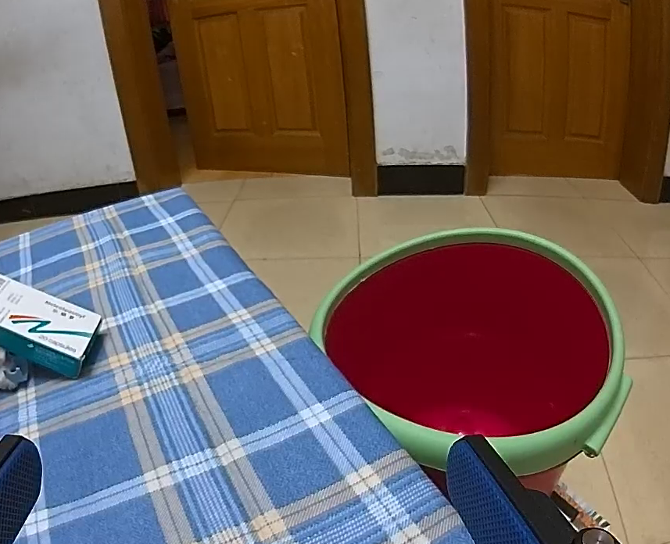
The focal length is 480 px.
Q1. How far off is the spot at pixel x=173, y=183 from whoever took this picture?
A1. ~2.06 m

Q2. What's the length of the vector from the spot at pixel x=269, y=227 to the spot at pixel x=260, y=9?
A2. ~0.94 m

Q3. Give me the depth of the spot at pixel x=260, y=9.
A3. ~1.79 m

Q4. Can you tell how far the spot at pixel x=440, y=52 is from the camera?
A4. ~1.60 m

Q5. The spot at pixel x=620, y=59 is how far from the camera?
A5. ~1.76 m

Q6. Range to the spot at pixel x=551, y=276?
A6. ~0.40 m

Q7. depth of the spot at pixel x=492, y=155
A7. ~2.01 m

